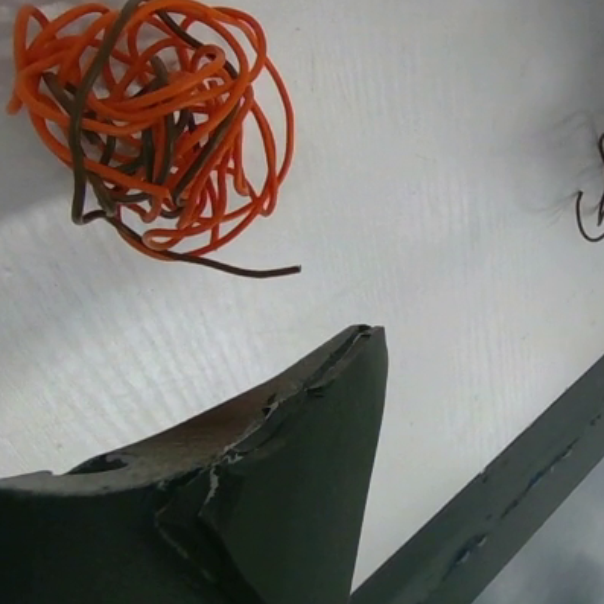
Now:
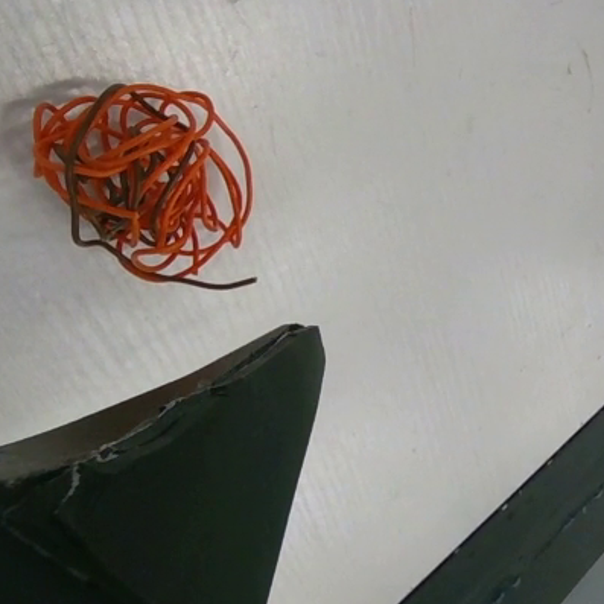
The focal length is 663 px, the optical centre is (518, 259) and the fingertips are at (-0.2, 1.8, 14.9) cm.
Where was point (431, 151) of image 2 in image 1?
[482, 98]
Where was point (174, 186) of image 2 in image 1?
[211, 150]
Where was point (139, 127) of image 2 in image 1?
[154, 49]
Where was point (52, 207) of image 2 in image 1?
[28, 152]
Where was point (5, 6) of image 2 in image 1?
out of view
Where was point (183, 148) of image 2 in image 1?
[231, 103]
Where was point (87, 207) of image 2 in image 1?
[96, 175]
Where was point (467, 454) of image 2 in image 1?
[461, 423]
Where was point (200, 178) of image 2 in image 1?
[237, 134]
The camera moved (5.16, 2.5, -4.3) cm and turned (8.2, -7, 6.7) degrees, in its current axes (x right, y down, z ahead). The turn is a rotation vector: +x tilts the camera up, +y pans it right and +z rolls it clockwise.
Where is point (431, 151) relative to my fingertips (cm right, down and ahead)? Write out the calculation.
Match in image 1: (482, 98)
Lens distortion: small
With the camera's turn undone = (482, 98) rotated by (-8.2, 7, -6.7) degrees = (550, 196)
Shift in x = 550 - 431 = 119 px
Pixels from centre = 550 - 518 = 32 px
Depth = (focal length × move right - pixels from centre × move ahead) / shift = (663 × 5.16 - 32 × (-4.3)) / 119 = (3421.08 - (-137.6)) / 119 = 3558.68 / 119 = 29.9 cm
Right of the camera = (x - centre x) × depth / focal length = (431 - 518) × 29.9 / 663 = -3.9 cm
Down from the camera = (y - centre y) × depth / focal length = (151 - 259) × 29.9 / 663 = -4.9 cm
Offset = (right, down, depth) - fingertips = (-3.9, -4.9, 29.9) - (-0.2, 1.8, 14.9) = (-3.7, -6.7, 15.0) cm
Between the fingers? no
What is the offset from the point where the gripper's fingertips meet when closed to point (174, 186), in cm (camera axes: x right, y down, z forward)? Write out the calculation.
Match in image 1: (211, 150)
Lens distortion: small
With the camera's turn undone = (211, 150) rotated by (-8.2, 7, -6.7) degrees = (302, 278)
Shift in x = 302 - 174 = 128 px
Pixels from centre = 302 - 518 = -216 px
Depth = (focal length × move right - pixels from centre × move ahead) / shift = (663 × 5.16 - (-216) × (-4.3)) / 128 = (3421.08 - 928.8) / 128 = 2492.28 / 128 = 19.5 cm
Right of the camera = (x - centre x) × depth / focal length = (174 - 518) × 19.5 / 663 = -10.1 cm
Down from the camera = (y - centre y) × depth / focal length = (186 - 259) × 19.5 / 663 = -2.1 cm
Offset = (right, down, depth) - fingertips = (-10.1, -2.1, 19.5) - (-0.2, 1.8, 14.9) = (-9.9, -3.9, 4.6) cm
Between the fingers? no
